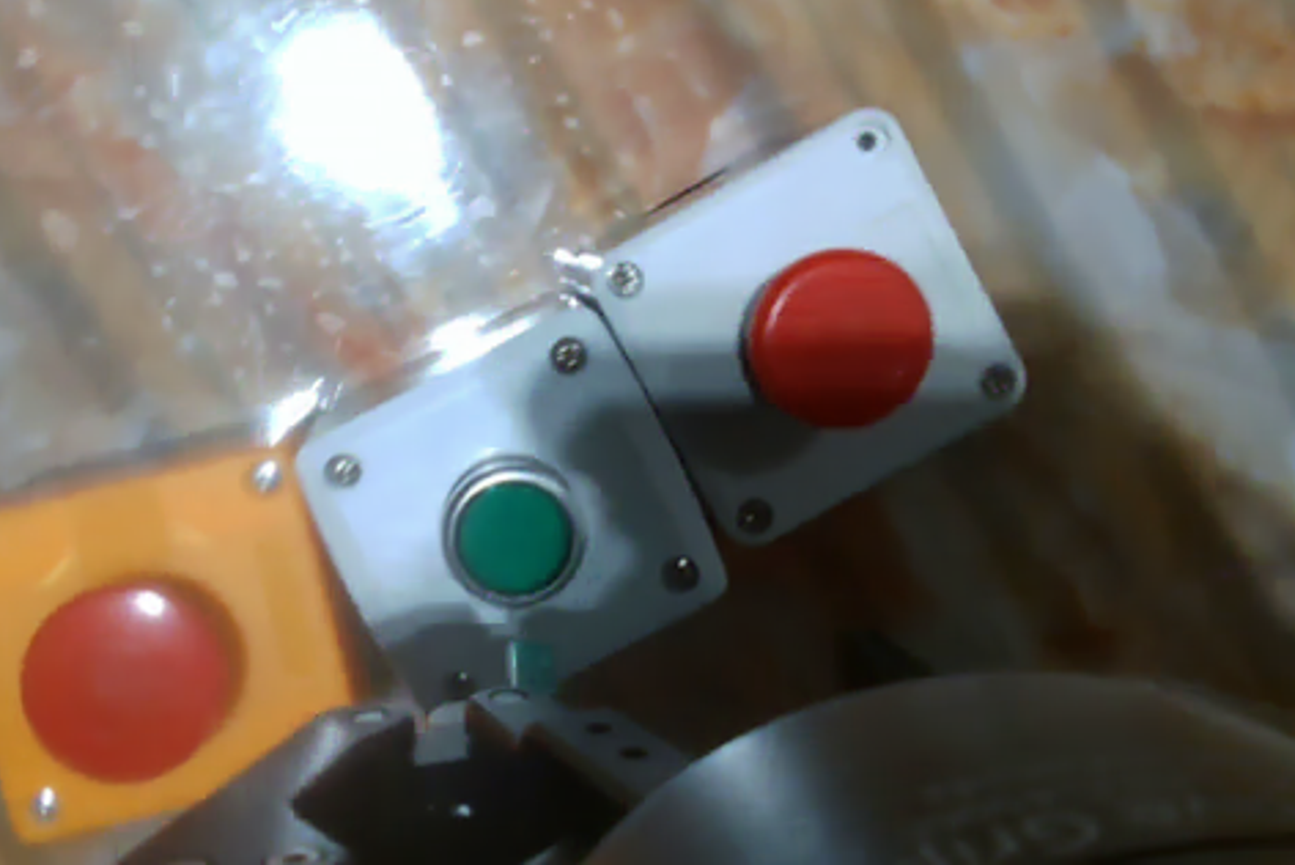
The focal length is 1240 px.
The real width of the green cap at 514,523 is roughly 2.3 cm.
Edge to edge, the red cap at 838,341 spans 3.4 cm.
The red cap at 838,341 is at a depth of 23.8 cm.
